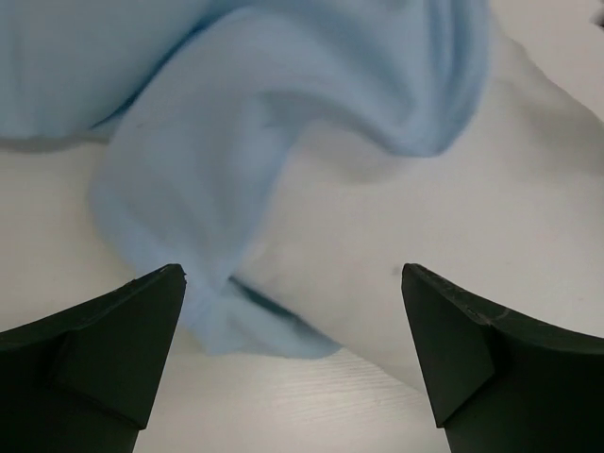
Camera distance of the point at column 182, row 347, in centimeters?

Somewhere near 36.2 cm.

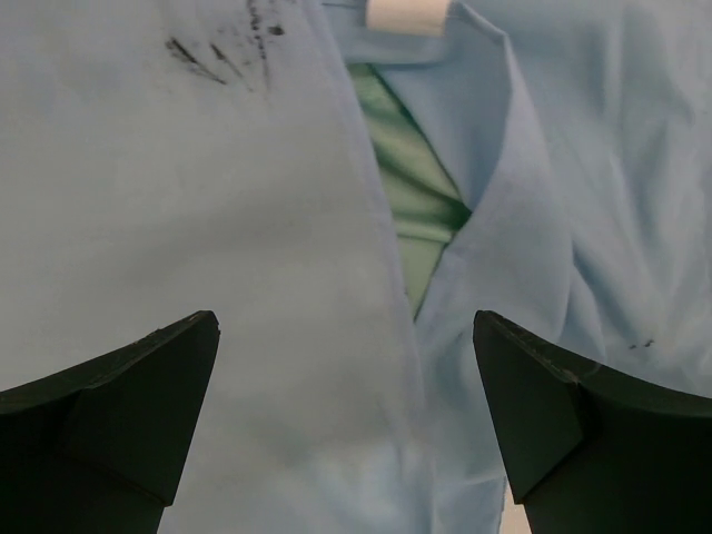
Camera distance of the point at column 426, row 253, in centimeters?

Somewhere near 22.3 cm.

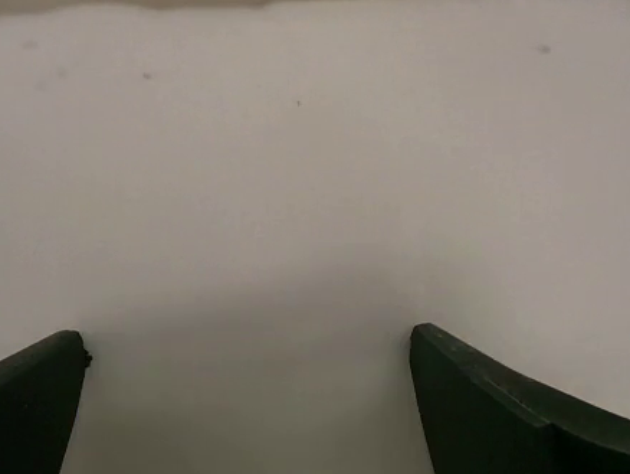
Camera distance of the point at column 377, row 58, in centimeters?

Somewhere near 18.6 cm.

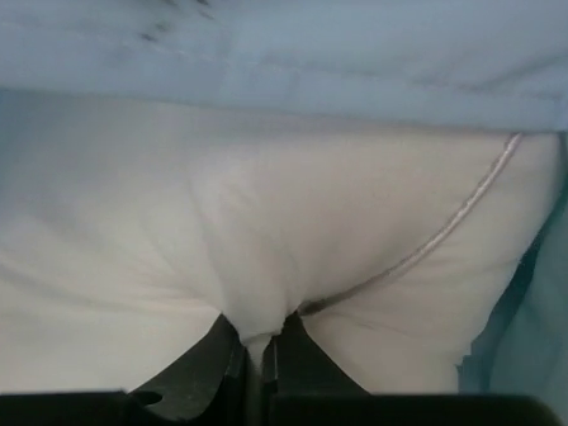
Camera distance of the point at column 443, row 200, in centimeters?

Somewhere near 14.5 cm.

